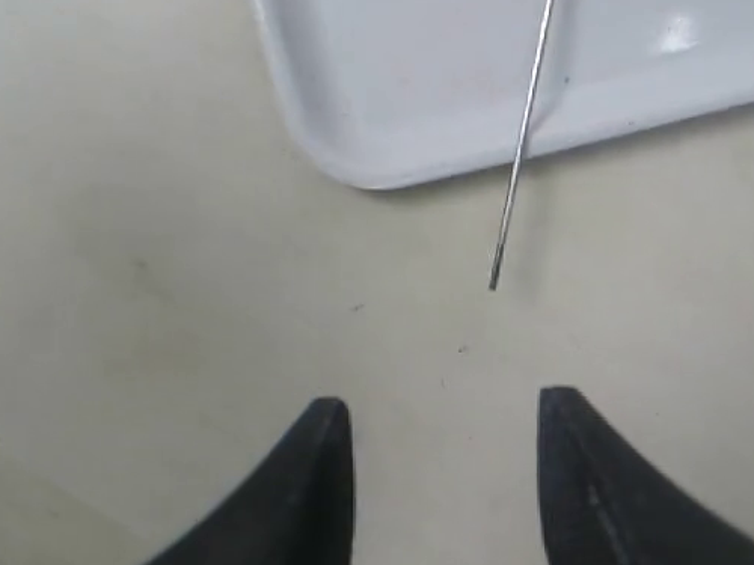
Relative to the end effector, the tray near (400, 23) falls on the left.
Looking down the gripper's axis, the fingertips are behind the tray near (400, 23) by 14.5 centimetres.
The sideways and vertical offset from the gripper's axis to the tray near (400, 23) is 1.1 centimetres to the left and 5.9 centimetres up.
